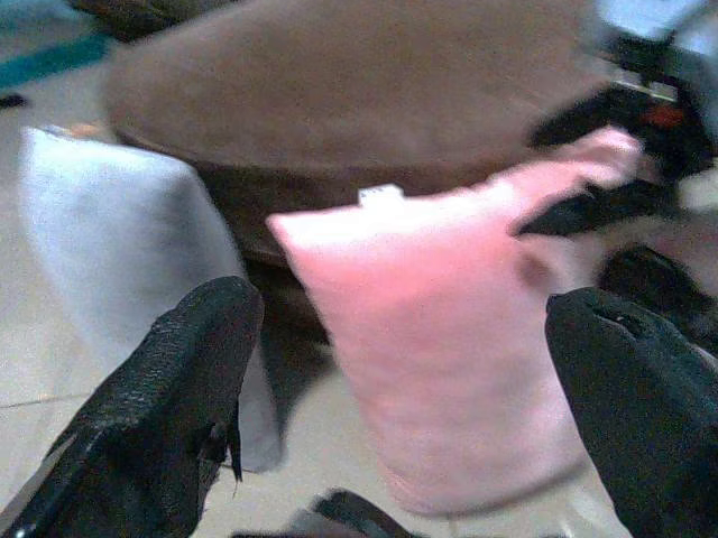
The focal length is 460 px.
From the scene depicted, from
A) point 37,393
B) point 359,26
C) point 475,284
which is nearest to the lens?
point 475,284

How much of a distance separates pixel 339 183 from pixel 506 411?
239 millimetres

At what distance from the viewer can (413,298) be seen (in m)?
0.34

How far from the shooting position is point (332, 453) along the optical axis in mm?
563

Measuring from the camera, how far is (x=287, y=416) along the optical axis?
60.4cm

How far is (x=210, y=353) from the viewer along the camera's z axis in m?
0.07

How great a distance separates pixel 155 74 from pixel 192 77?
0.186 feet

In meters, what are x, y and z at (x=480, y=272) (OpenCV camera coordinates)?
(0.080, 0.003, 0.316)

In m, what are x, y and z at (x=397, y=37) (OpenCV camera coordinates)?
(0.027, -0.193, 0.378)

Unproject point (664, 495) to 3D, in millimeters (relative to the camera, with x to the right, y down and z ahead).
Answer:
(44, 33, 66)

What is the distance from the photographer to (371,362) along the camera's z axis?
38.7 centimetres

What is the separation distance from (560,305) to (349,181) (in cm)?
30.2

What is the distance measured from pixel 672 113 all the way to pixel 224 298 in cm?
24.8

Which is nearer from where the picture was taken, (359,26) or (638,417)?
(638,417)

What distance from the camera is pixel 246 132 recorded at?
388 millimetres

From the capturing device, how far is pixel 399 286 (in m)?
0.34

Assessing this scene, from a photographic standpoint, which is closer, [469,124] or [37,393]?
[469,124]

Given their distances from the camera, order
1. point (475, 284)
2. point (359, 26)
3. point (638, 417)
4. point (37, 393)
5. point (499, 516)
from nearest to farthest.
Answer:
1. point (638, 417)
2. point (475, 284)
3. point (359, 26)
4. point (499, 516)
5. point (37, 393)

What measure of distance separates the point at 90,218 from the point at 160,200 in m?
0.07

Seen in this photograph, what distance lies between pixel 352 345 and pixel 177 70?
30.9cm

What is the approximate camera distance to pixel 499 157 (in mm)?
356

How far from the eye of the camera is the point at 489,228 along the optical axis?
0.31m

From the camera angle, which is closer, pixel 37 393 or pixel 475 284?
pixel 475 284
